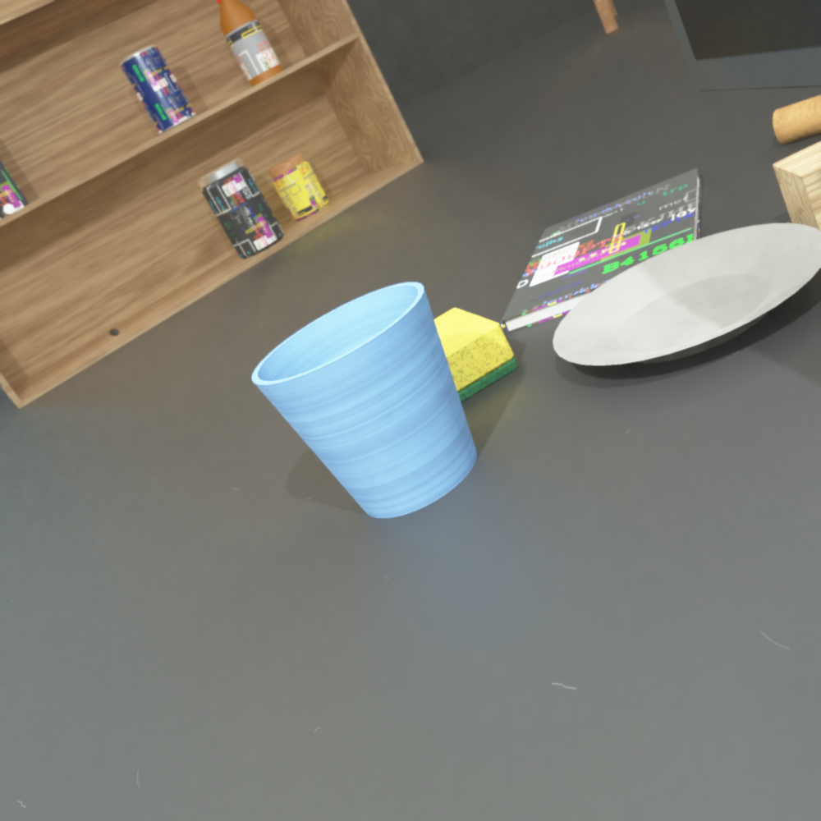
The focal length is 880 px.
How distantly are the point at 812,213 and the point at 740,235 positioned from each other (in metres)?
0.042

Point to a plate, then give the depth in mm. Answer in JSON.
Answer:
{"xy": [690, 296], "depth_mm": 469}

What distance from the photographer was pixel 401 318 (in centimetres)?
38.1

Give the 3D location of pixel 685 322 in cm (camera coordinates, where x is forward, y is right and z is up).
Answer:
(44.4, 13.9, 4.5)

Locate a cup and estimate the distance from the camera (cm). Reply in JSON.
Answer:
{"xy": [375, 400], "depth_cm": 38.4}

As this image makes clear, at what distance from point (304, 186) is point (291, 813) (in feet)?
4.596

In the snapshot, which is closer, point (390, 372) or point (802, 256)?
point (390, 372)

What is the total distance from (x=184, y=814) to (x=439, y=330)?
315 millimetres

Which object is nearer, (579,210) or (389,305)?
(389,305)

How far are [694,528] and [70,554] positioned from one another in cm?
44.7

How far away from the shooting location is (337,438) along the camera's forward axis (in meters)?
0.395

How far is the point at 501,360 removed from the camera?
503 mm

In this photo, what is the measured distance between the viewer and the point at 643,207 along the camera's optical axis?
63.5 centimetres

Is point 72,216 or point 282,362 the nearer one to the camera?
point 282,362

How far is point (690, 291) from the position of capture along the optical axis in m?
0.475

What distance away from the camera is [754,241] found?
46.8 cm

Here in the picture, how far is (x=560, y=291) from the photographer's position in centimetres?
56.0

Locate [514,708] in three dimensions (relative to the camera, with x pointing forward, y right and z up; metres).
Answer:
(0.270, 0.032, -0.091)

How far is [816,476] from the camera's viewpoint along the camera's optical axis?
29.7cm
